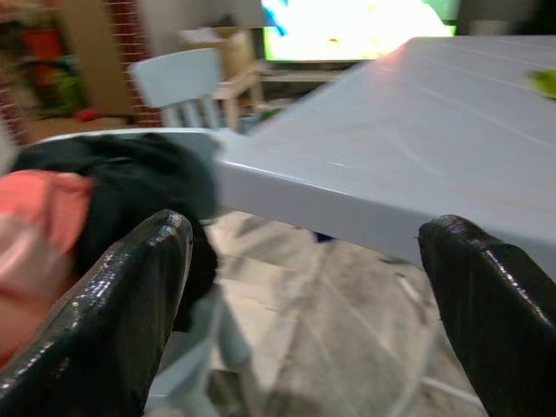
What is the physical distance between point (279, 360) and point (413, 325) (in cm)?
40.5

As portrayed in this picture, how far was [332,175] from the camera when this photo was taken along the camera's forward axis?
0.790 ft

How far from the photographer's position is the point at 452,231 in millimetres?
89

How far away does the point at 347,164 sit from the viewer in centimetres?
25.2

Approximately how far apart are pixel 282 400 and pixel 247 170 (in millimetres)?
810

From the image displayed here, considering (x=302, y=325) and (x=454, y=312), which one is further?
(x=302, y=325)

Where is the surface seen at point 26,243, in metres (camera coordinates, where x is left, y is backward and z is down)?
(0.241, -0.339, 0.038)

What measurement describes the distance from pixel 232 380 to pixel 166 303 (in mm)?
971

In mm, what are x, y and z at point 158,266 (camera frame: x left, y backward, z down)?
(26, -77, 13)

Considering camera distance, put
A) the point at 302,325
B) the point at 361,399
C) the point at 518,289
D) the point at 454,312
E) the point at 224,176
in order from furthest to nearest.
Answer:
the point at 302,325 > the point at 361,399 > the point at 224,176 > the point at 454,312 > the point at 518,289

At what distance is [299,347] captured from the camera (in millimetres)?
1004

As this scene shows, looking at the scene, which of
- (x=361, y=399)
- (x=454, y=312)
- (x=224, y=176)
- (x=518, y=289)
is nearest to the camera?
(x=518, y=289)

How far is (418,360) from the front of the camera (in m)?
0.94

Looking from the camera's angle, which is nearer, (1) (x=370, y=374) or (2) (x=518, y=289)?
(2) (x=518, y=289)

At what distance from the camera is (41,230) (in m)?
0.36

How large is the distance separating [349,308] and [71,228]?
0.90 m

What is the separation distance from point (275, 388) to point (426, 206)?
851mm

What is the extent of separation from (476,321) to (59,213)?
0.42 metres

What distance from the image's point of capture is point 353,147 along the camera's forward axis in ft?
0.92

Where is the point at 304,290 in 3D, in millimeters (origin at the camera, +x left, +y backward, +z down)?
(-91, -1196, 291)

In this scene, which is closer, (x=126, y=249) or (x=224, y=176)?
(x=126, y=249)

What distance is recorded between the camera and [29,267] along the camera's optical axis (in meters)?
0.34

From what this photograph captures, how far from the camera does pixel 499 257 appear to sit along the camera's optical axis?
7.2 cm
